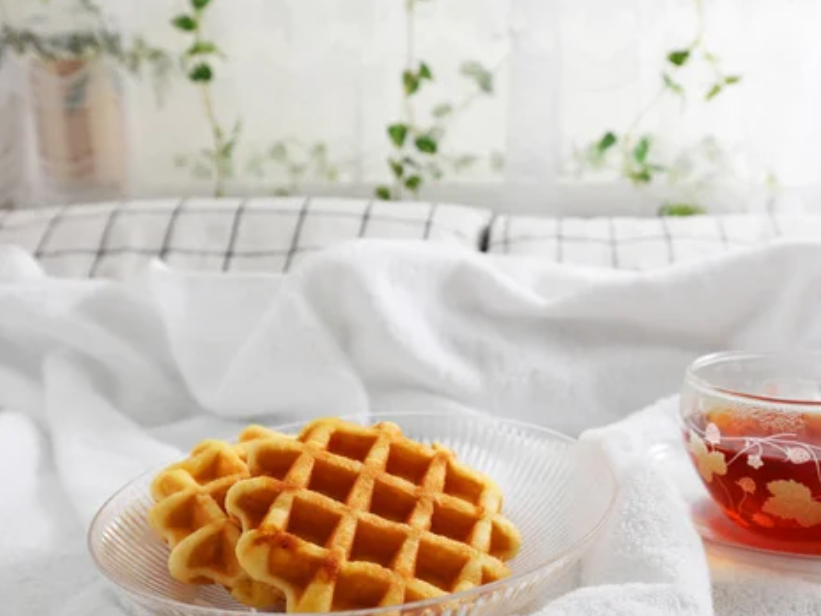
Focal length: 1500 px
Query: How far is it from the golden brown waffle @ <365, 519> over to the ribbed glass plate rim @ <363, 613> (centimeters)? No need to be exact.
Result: 7 cm
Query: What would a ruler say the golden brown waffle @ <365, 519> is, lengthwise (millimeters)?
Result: 106 mm
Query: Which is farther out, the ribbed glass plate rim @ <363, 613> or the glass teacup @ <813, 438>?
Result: the glass teacup
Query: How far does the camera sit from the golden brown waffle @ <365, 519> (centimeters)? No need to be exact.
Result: 55 cm
